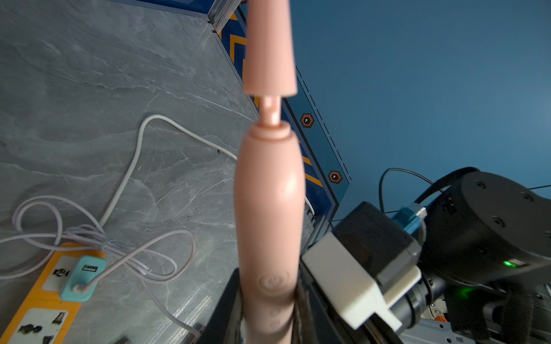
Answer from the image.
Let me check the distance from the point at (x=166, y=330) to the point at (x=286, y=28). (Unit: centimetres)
The point at (x=166, y=330) and the point at (x=286, y=28) are 40.4 cm apart.

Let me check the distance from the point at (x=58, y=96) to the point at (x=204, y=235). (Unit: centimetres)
The point at (x=58, y=96) and the point at (x=204, y=235) are 30.8 cm apart.

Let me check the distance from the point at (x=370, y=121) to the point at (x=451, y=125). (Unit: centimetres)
The point at (x=370, y=121) and the point at (x=451, y=125) are 16.5 cm apart.

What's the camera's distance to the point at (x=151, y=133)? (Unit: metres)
In camera coordinates, the point at (x=151, y=133) has a depth of 0.369 m.

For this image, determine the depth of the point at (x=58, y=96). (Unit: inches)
Looking through the camera, the point at (x=58, y=96) is about 11.4 in away.

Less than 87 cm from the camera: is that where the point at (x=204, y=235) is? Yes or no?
Yes.

